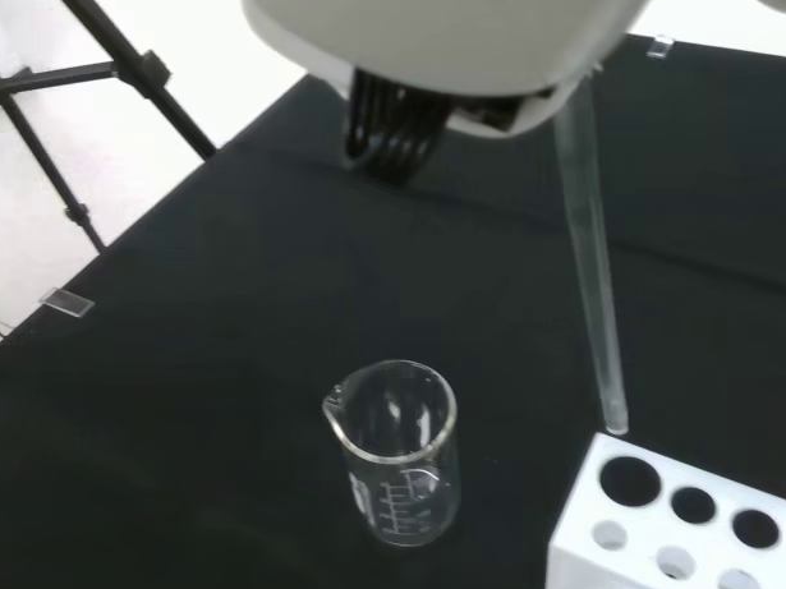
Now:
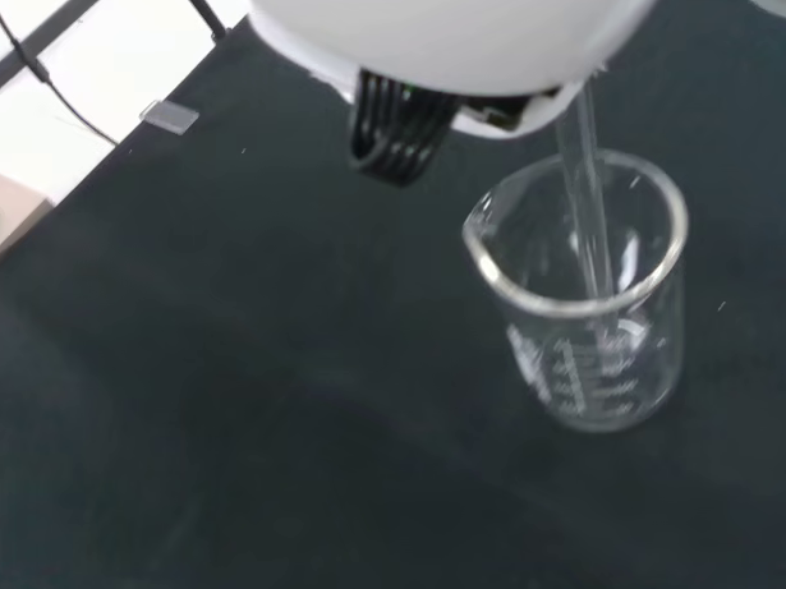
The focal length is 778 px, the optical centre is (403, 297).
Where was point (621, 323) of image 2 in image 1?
[421, 469]
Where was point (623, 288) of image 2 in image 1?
[422, 445]
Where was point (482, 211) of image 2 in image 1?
[335, 394]
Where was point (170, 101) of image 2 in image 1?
[66, 290]
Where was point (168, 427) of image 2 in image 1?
[72, 560]
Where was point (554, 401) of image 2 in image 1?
[378, 525]
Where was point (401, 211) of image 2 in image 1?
[266, 387]
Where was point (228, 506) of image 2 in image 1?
out of view
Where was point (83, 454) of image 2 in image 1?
out of view
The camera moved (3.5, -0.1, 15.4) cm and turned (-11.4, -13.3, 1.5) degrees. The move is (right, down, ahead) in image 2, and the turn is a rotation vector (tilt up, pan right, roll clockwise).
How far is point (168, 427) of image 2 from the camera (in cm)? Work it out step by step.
Match in image 1: (72, 560)
Lens distortion: small
With the camera's turn undone = (72, 560) rotated by (11.4, 13.3, -1.5) degrees = (284, 390)
Parallax in x = 284 - 168 = 116 px
Pixels from centre = 284 - 403 = -119 px
Depth = (focal length * move right - pixels from centre * move ahead) / parallax = (778 * 3.5 - (-119) * 15.4) / 116 = (2723 - (-1832.6)) / 116 = 4555.6 / 116 = 39.3 cm
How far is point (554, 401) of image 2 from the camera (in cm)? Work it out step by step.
Match in image 1: (378, 525)
Lens distortion: small
With the camera's turn undone = (378, 525) rotated by (11.4, 13.3, -1.5) degrees = (563, 365)
Parallax in y = 365 - 401 = -36 px
Pixels from centre = 365 - 297 = 68 px
Depth = (focal length * move down - pixels from centre * move ahead) / parallax = (778 * (-0.1) - 68 * 15.4) / (-36) = (-77.8 - 1047.2) / (-36) = -1125 / (-36) = 31.2 cm
